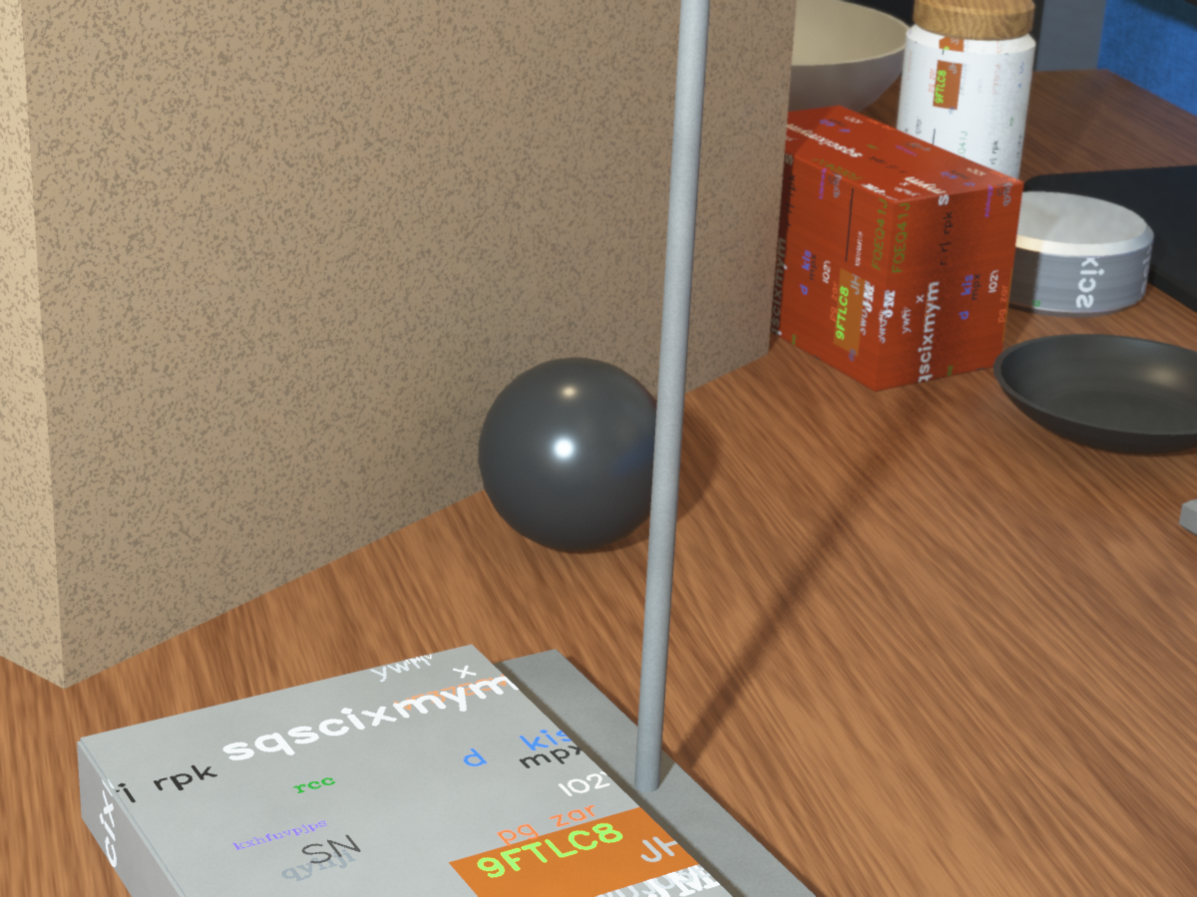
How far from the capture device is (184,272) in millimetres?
657

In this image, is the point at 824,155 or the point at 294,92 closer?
the point at 294,92

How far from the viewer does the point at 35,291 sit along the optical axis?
2.020 feet

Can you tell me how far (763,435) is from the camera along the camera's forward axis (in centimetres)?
86.5

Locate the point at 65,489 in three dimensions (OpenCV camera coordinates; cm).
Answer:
(-15.5, 1.2, 64.4)

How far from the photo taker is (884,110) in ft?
4.31

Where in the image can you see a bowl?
[1105, 391]

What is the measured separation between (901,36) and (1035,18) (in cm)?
30.7

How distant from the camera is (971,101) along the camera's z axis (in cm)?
104.7

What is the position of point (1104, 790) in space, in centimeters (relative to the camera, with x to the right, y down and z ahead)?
(14.7, 9.9, 64.0)

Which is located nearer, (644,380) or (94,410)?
(94,410)

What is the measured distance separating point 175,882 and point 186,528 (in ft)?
0.56

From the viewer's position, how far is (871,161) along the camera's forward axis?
924 millimetres

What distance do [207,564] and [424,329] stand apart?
11.4 cm

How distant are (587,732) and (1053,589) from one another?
0.20 meters

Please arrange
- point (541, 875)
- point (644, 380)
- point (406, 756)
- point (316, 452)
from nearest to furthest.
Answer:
point (541, 875) < point (406, 756) < point (316, 452) < point (644, 380)

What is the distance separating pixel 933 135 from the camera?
105.9 centimetres

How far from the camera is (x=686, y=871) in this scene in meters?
0.55

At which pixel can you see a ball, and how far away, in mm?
[571,453], 726 mm
